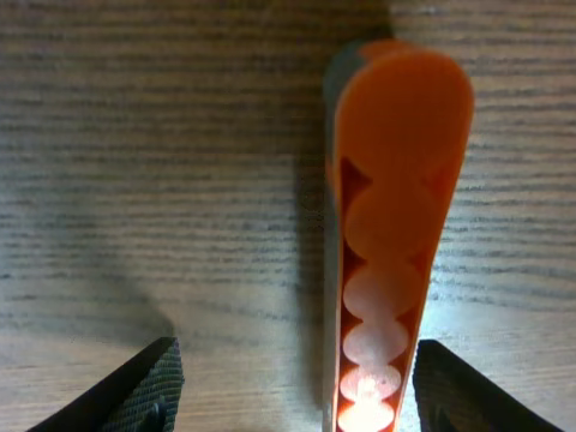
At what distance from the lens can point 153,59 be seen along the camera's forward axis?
0.215ft

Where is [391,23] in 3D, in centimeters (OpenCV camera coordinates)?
(1.8, -3.3, 6.6)

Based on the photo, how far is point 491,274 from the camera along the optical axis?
97 millimetres

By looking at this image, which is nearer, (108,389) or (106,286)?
(108,389)

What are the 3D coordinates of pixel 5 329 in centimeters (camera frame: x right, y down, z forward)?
(-6.7, 2.7, 9.2)

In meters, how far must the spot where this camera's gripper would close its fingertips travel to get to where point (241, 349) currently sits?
0.015

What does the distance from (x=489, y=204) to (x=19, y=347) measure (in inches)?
4.59

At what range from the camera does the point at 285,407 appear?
0.383 feet

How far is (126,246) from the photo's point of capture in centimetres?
8.4

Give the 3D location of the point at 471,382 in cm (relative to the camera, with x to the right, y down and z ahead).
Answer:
(3.3, 3.0, 6.9)

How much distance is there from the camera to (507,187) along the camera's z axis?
0.278 ft

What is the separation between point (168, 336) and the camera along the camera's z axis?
3.84 inches

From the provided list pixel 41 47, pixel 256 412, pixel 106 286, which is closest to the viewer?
pixel 41 47

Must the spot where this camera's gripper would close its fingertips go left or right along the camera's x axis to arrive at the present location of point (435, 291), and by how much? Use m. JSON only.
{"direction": "right", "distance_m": 0.036}

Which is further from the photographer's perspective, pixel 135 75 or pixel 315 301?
pixel 315 301

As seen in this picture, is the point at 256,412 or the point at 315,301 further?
the point at 256,412

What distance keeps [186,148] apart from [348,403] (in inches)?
2.48

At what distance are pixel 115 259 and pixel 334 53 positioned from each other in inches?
2.43

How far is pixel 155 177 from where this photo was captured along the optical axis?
0.076m

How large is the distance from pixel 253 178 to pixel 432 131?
37mm

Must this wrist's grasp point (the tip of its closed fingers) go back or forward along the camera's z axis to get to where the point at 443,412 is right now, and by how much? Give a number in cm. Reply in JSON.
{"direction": "back", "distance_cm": 1.8}

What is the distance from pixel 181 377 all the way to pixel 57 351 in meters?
0.032

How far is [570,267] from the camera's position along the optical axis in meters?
0.098

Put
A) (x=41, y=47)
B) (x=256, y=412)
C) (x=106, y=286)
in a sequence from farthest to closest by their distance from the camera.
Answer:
(x=256, y=412)
(x=106, y=286)
(x=41, y=47)

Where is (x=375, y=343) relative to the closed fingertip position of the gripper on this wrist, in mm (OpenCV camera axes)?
(15, -10, -21)

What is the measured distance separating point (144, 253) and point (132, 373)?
0.080ft

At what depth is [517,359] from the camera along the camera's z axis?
115 millimetres
